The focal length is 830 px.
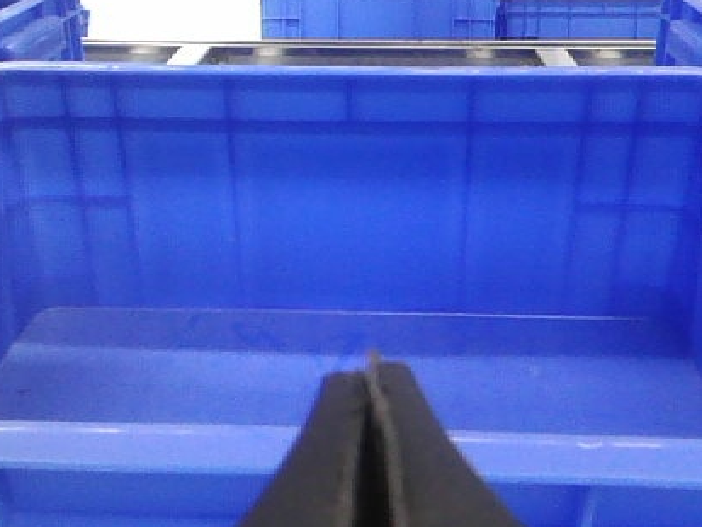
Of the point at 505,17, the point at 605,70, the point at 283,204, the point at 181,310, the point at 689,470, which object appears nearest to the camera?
the point at 689,470

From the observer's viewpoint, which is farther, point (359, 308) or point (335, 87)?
point (359, 308)

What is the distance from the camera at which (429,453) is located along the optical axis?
9.0cm

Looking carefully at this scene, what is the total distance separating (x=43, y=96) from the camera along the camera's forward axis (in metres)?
0.48

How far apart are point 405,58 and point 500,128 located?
0.69 meters

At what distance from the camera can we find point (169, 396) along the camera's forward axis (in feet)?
1.52

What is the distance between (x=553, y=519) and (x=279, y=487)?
132mm

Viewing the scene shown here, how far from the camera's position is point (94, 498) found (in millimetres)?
204

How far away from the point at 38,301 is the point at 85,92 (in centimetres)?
14.0

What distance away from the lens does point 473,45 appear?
114.2 centimetres

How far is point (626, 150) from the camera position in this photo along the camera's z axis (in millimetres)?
479

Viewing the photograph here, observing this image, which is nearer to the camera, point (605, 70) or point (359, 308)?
point (605, 70)

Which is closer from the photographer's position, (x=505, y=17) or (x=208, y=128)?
(x=208, y=128)

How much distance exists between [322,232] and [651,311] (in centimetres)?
21.1

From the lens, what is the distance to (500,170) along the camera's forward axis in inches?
19.18

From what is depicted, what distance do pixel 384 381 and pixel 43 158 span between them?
0.43 metres

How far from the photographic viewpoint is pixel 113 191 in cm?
50.2

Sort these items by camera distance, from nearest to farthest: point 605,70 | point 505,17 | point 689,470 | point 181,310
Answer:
point 689,470 → point 605,70 → point 181,310 → point 505,17

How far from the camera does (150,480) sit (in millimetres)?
198

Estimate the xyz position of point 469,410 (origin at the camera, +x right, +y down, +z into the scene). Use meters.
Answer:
(0.064, 0.078, 0.455)

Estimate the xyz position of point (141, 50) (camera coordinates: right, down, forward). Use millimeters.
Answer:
(-289, -295, 1141)

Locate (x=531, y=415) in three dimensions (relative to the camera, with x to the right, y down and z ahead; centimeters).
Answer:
(9.5, 8.0, 45.2)

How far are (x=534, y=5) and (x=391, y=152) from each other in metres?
1.46
